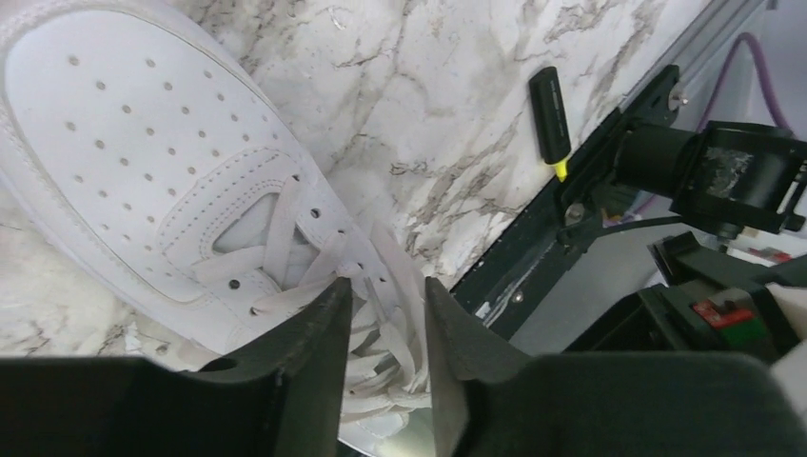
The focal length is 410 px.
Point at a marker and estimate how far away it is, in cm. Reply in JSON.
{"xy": [544, 85], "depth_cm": 29.9}
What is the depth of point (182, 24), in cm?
13.2
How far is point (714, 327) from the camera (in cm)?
10.6
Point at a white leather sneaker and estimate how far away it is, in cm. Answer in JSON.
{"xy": [161, 175], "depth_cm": 12.8}
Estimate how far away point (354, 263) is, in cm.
15.5
